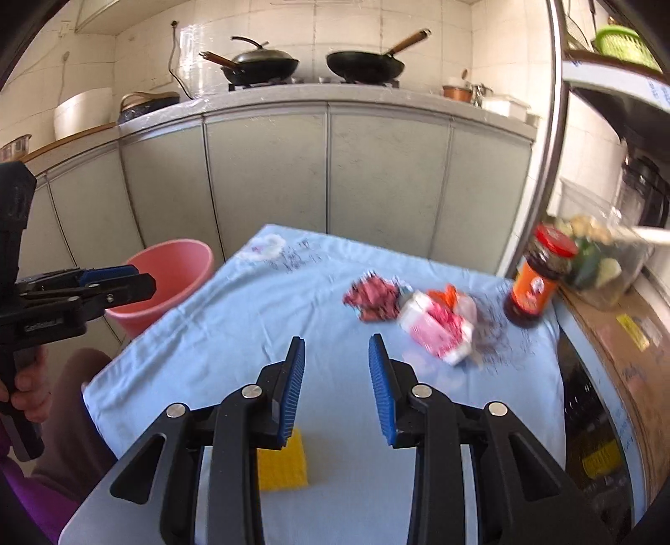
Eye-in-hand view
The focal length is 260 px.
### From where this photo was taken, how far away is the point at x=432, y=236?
Approximately 91.0cm.

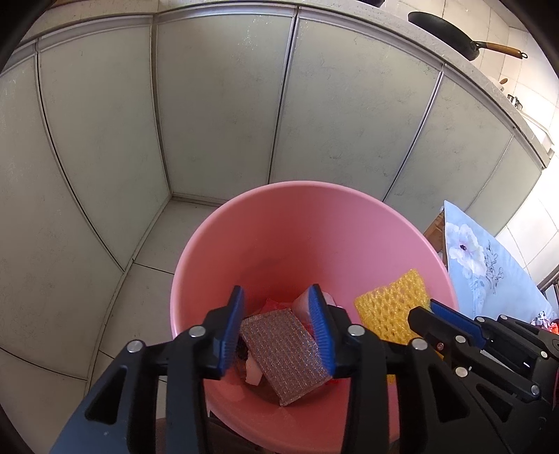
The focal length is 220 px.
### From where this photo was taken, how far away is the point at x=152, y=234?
Approximately 68.5cm.

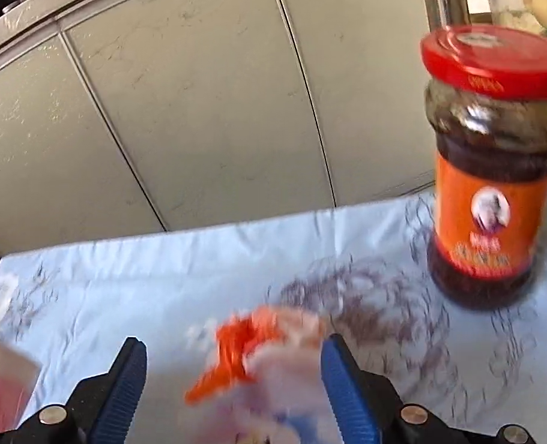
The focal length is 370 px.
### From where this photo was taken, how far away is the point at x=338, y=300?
Approximately 20.9cm.

